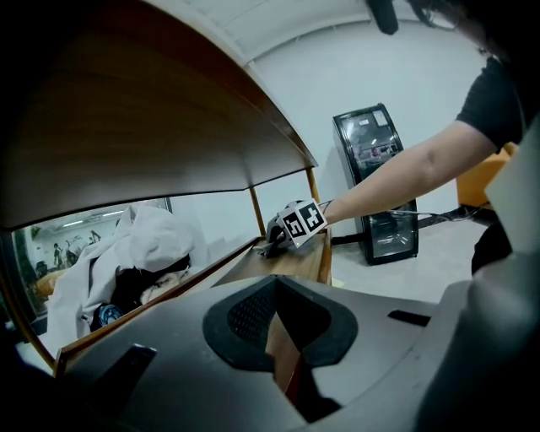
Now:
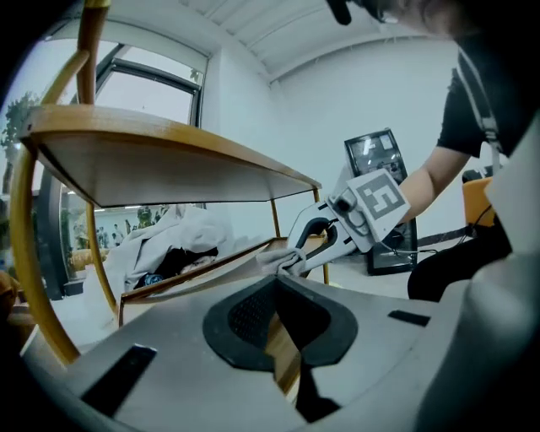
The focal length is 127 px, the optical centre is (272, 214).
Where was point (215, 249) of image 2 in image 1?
[182, 261]
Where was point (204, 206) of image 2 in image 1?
[168, 202]
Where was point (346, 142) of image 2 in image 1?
[335, 118]
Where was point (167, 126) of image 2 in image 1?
moved
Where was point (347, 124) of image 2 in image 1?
[332, 102]
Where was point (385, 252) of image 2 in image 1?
[383, 238]
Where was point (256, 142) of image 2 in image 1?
hidden
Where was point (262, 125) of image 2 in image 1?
hidden
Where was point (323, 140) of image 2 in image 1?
[307, 120]
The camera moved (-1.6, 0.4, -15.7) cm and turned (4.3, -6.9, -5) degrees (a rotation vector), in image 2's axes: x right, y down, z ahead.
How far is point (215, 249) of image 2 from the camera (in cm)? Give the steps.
Same point in image 1: (182, 261)
Lens distortion: too large to triangulate
Depth by eye ~ 56.7 cm
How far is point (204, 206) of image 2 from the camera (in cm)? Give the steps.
Same point in image 1: (168, 202)
Lens distortion: too large to triangulate
Depth by eye ~ 76.8 cm
